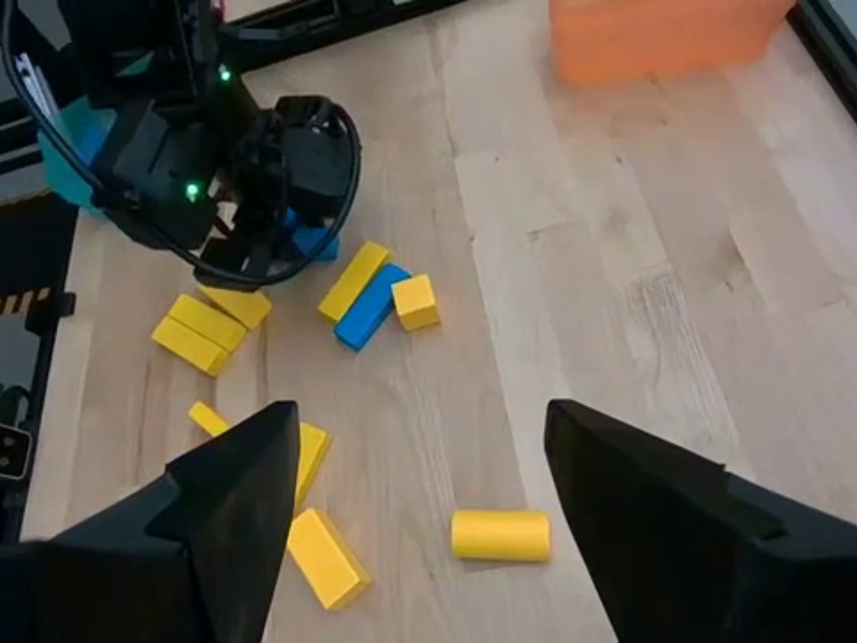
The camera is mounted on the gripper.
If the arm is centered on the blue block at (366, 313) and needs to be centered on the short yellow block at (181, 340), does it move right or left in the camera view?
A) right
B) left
B
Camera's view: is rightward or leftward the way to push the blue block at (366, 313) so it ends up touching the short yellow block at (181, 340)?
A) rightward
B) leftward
B
